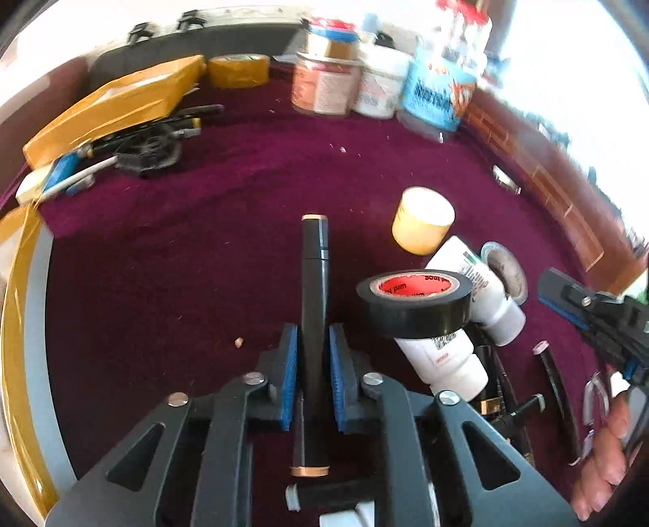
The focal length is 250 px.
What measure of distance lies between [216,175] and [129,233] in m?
0.085

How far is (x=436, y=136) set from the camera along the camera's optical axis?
304 mm

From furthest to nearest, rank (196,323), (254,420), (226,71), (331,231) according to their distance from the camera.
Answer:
(226,71)
(331,231)
(196,323)
(254,420)

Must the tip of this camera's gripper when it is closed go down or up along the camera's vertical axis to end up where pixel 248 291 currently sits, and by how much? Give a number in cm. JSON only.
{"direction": "up", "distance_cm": 2.1}

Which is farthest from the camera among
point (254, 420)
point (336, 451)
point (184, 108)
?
point (184, 108)

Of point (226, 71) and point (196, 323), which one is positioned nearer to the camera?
point (196, 323)

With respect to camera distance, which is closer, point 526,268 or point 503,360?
point 503,360

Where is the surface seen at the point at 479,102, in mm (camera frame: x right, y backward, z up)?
(793, -793, 778)

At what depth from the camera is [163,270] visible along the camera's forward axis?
135mm

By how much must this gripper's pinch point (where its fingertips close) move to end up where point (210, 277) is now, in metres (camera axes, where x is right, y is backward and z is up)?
(-0.059, -0.007, 0.028)

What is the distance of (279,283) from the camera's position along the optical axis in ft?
0.471

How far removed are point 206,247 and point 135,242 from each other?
0.056m

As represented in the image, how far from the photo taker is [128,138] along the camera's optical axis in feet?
0.561

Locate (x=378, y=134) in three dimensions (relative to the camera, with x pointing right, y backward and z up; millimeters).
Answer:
(83, -273, 164)

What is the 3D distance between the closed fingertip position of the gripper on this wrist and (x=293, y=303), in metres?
0.019

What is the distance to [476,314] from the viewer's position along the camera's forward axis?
0.413 ft

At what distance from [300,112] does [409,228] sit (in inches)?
8.79

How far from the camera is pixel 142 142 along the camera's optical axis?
0.175 metres

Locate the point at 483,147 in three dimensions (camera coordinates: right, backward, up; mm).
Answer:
(279, -303, 193)

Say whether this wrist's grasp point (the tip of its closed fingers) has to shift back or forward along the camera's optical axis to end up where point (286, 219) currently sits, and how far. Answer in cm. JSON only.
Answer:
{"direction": "forward", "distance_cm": 4.0}

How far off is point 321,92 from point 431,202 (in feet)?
0.655

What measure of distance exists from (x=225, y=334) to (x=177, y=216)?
96 mm

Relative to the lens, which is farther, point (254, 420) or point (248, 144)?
point (248, 144)

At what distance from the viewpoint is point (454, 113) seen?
0.868ft

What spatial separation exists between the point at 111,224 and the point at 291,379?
17.6 cm

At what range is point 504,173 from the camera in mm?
288

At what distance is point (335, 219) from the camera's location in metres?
0.178
